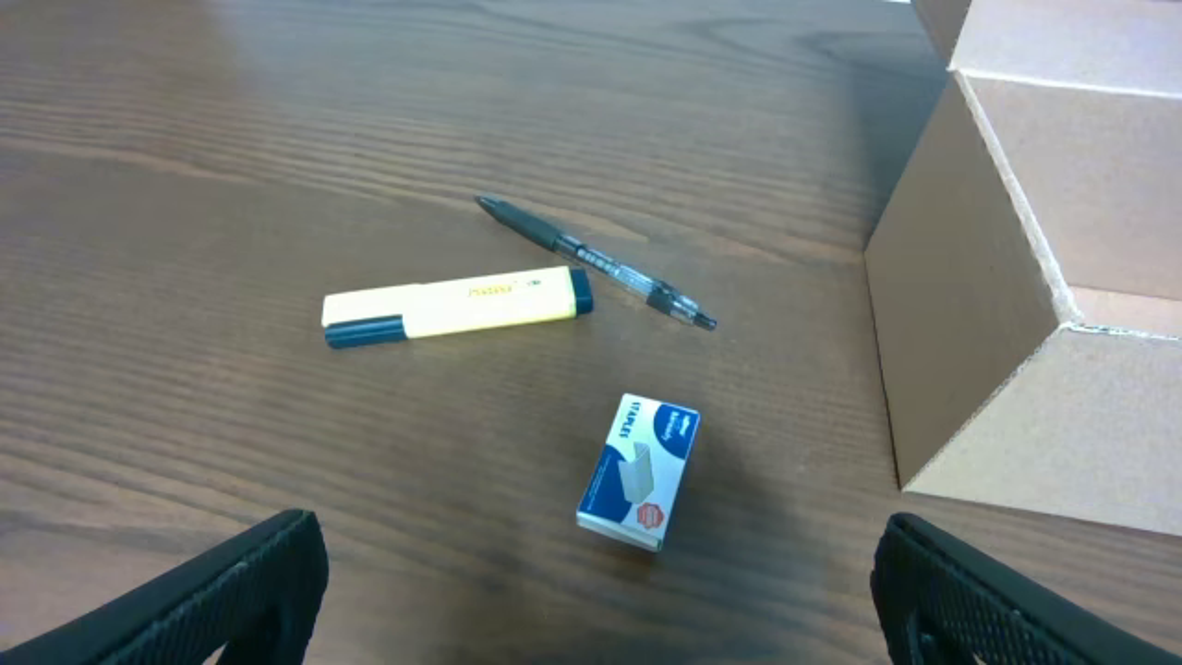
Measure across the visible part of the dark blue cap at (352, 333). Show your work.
Actual span ≈ 3.2 cm
Opposite edges: (325, 337), (402, 327)
Apparent span = √((402 − 325)² + (337 − 327)²) = 78 px
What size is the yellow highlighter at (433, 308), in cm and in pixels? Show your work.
Actual span ≈ 11.6 cm
Opposite edges: (322, 323), (589, 289)
Apparent span = √((589 − 322)² + (323 − 289)²) = 269 px
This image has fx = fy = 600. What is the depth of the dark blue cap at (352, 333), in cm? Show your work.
Depth = focal length × actual span / apparent span = 600 × 3.2 / 78 = 24.6 cm
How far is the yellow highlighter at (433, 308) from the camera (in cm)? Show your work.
Depth = focal length × actual span / apparent span = 600 × 11.6 / 269 = 25.9 cm
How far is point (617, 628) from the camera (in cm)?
19.5
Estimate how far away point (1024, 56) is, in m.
0.23
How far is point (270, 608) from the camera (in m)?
0.08
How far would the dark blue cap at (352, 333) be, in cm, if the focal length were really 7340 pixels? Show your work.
Depth = focal length × actual span / apparent span = 7340 × 3.2 / 78 = 301.1 cm
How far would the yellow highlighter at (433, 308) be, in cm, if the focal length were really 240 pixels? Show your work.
Depth = focal length × actual span / apparent span = 240 × 11.6 / 269 = 10.3 cm
